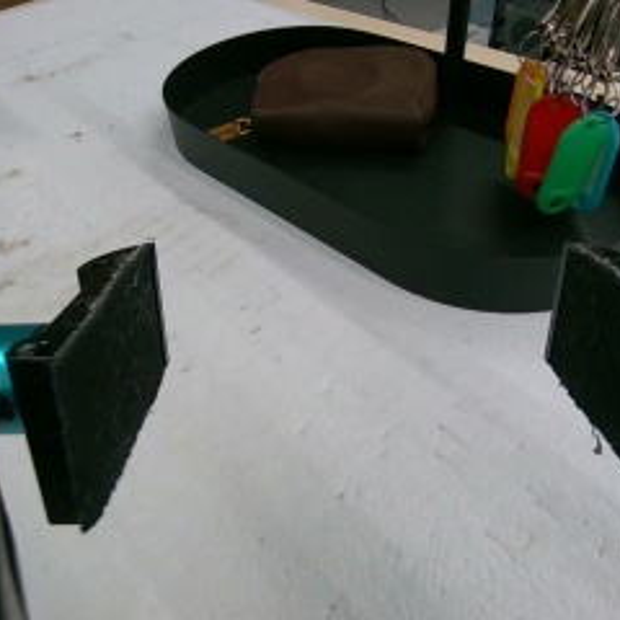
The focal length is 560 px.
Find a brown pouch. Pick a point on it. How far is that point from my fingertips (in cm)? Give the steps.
Where the fingertips would meet: pixel (356, 342), depth ≈ 11.2 cm
Brown pouch: pixel (347, 96), depth ≈ 31.5 cm
Ahead = object depth − fingertip depth = 31.5 − 11.2 = 20.3 cm
Right of the fingertips ≈ 1.1 cm
Down from the fingertips ≈ -12.6 cm
Distance = √(ahead² + right² + down²) = √(20.3² + 1.1² + (-12.6)²) = 23.9 cm
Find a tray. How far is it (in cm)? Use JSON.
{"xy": [424, 213], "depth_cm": 28.0}
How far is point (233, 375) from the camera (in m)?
0.217
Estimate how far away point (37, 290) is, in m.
0.260
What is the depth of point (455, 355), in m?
0.217
